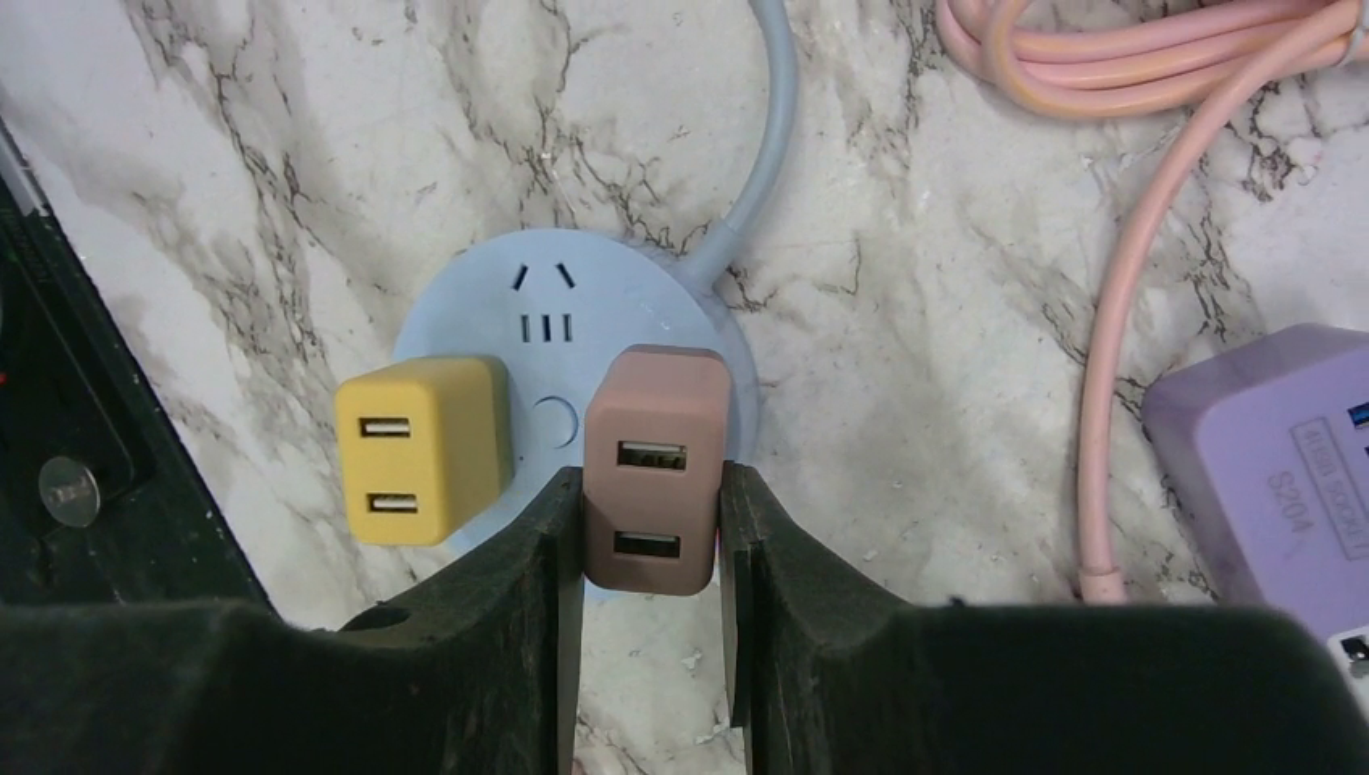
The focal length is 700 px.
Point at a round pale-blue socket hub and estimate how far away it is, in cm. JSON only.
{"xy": [548, 284], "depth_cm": 19.1}
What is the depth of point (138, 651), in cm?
3.3
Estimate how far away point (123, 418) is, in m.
0.270
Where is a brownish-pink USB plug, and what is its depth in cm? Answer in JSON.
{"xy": [651, 428], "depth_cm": 12.5}
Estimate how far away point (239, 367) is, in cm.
25.6
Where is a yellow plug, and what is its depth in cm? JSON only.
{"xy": [425, 449], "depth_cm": 15.8}
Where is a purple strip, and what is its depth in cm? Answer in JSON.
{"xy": [1277, 470], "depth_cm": 15.7}
